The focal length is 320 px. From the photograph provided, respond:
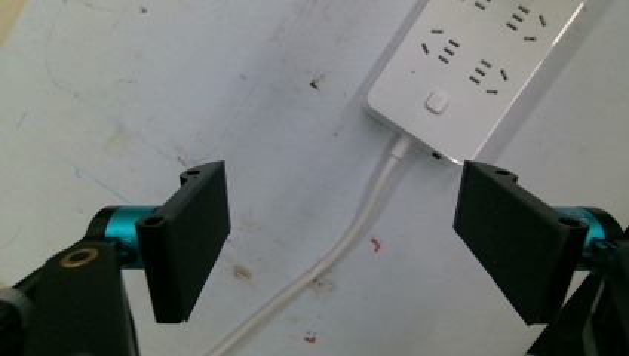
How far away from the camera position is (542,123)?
0.24m

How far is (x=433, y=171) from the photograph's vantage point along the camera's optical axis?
0.821ft

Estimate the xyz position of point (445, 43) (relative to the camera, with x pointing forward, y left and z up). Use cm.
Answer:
(21.7, -8.9, 9.1)

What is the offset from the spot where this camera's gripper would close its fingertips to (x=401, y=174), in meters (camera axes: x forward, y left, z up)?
(0.141, -0.058, 0.005)

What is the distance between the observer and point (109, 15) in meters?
0.27

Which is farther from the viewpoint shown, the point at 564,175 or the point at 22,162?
the point at 22,162

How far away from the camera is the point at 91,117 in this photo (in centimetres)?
27.2

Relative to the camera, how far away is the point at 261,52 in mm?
256

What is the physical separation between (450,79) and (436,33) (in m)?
0.03

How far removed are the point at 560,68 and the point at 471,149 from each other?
0.10 meters

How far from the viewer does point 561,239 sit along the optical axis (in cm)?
6.8

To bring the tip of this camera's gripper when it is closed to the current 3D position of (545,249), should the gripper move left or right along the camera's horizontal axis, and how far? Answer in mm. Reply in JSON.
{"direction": "right", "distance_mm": 43}

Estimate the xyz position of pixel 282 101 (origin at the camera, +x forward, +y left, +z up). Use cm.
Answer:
(25.7, 2.6, 6.1)

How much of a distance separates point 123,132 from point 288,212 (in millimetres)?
155

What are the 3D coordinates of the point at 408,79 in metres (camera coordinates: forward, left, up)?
(0.220, -0.064, 0.068)

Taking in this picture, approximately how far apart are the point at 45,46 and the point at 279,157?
0.734 ft

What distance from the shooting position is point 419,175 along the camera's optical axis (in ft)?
0.82

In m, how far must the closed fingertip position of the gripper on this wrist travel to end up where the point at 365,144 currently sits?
0.15

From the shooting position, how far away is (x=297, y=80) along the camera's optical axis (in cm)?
25.5

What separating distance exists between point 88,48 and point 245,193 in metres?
0.18

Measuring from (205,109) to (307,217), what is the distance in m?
0.12

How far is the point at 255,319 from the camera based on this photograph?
269 mm

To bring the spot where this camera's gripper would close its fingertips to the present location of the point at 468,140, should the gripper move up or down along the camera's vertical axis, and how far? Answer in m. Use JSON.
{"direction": "up", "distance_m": 0.028}

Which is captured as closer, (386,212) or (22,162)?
(386,212)

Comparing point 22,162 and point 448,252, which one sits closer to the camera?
point 448,252
